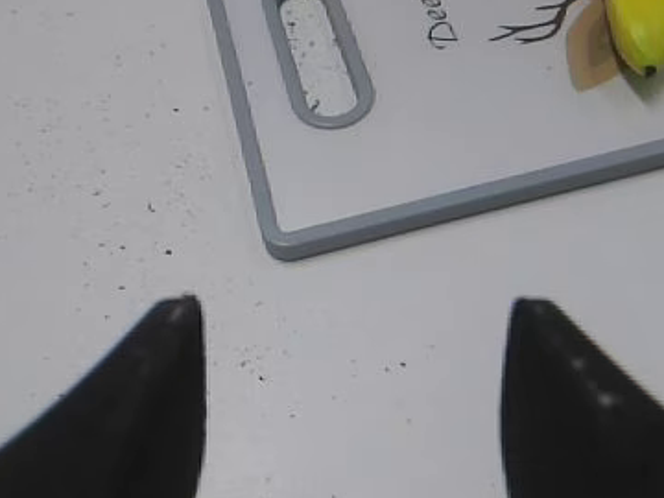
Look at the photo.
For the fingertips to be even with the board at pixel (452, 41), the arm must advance 13.4 inches.
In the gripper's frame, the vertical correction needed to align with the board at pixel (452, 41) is 1.8 inches down.
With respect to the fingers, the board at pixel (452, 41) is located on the right.
